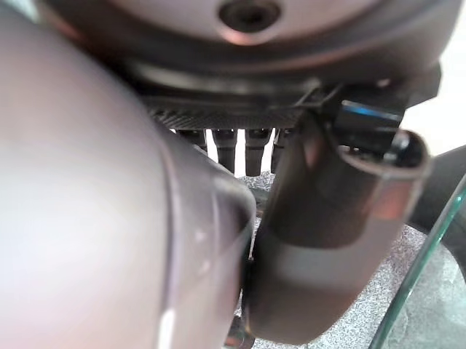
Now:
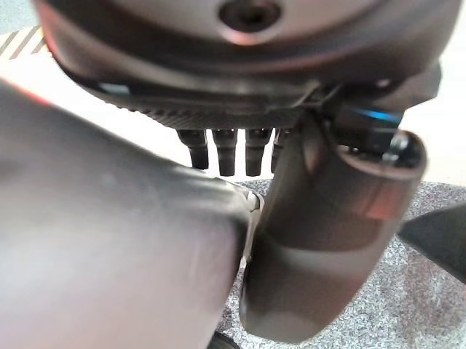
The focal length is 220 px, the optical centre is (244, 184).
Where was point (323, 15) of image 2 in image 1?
on the gripper
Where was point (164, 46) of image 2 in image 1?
on the gripper
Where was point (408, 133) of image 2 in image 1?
on the gripper
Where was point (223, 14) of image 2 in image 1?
on the gripper
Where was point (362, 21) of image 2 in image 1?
on the gripper
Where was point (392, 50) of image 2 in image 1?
on the gripper
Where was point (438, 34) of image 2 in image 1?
on the gripper
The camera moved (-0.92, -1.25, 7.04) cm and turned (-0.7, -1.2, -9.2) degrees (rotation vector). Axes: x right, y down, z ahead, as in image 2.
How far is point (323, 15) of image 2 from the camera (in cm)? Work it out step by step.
Same point in image 1: it moves with the camera, so can't triangulate
Estimated depth ≈ 4.1 cm
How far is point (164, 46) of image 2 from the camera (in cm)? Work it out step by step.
Same point in image 1: it moves with the camera, so can't triangulate
Estimated depth ≈ 4.6 cm
